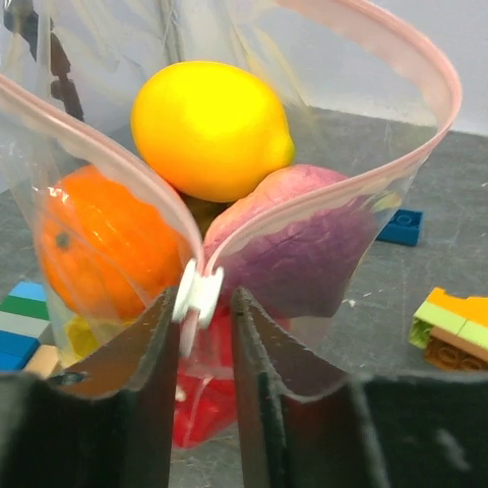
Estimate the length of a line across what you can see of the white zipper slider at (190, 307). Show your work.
True size ≈ 1.2 cm
Opposite edges: (175, 303), (213, 315)
Size in pixels = √((213 - 175)² + (315 - 303)²) = 40 px
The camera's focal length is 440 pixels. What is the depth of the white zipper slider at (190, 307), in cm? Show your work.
Distance = focal length · true size / size in pixels = 440 · 1.2 / 40 = 13.2 cm
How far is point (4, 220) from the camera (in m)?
0.581
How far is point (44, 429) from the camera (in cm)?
3.4
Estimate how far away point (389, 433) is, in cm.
3.1
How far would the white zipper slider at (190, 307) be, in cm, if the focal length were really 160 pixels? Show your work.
Distance = focal length · true size / size in pixels = 160 · 1.2 / 40 = 4.8 cm
